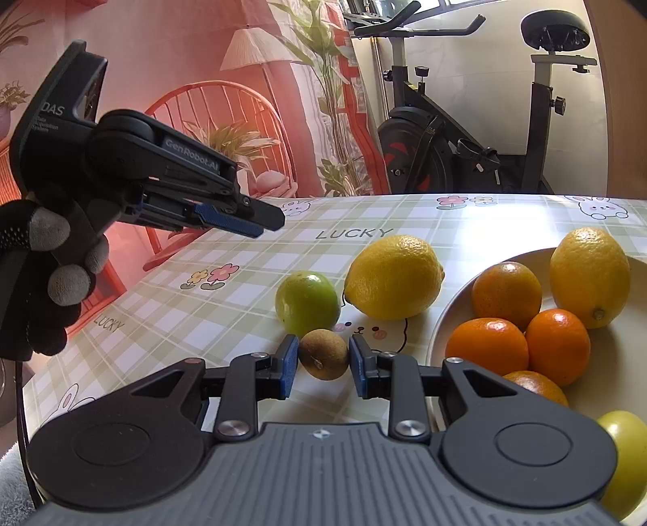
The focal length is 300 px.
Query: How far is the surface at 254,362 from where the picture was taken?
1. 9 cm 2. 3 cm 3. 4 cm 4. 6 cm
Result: 1
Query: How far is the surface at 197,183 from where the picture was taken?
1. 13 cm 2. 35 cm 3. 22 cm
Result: 1
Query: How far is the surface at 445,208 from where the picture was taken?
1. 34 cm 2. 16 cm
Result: 1
